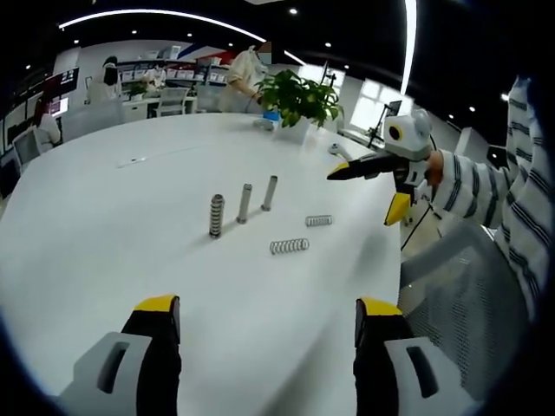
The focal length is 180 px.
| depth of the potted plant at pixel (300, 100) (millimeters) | 641 |
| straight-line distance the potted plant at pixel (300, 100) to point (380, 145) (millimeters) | 2703 |
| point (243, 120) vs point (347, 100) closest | point (243, 120) |
